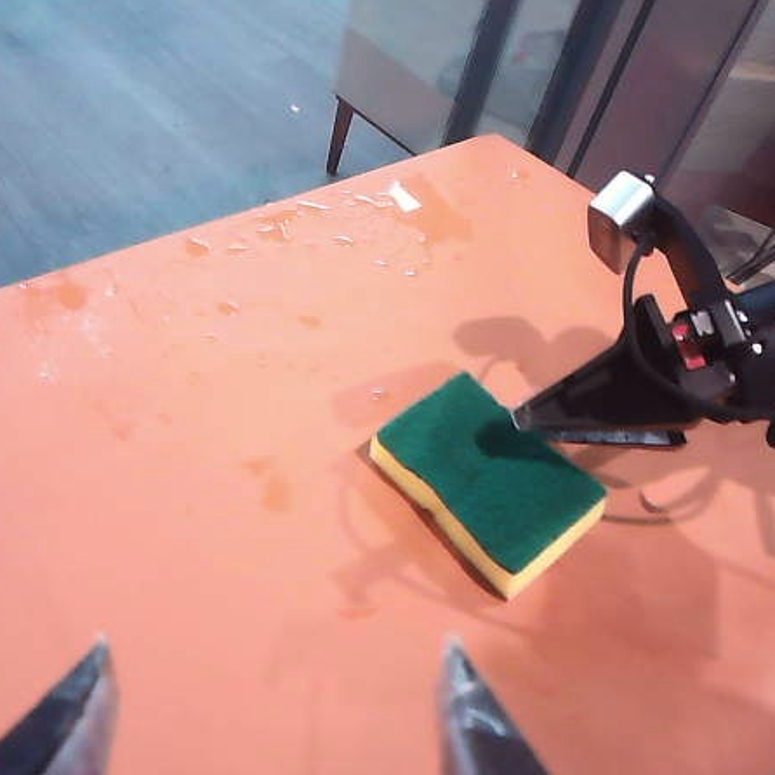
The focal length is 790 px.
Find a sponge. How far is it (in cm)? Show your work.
Position in the image: (489, 482)
Endpoints: (419, 401), (563, 552)
Span in the image = √((563 − 419)² + (552 − 401)²) = 209 px
True span ≈ 10.5 cm
Depth = focal length × true span ÷ span in the image = 790 × 10.5 ÷ 209 = 39.7 cm
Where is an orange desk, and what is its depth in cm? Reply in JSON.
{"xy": [131, 515], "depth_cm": 37.6}
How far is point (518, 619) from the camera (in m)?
0.38
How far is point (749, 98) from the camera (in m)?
1.75
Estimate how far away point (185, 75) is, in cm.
211.2
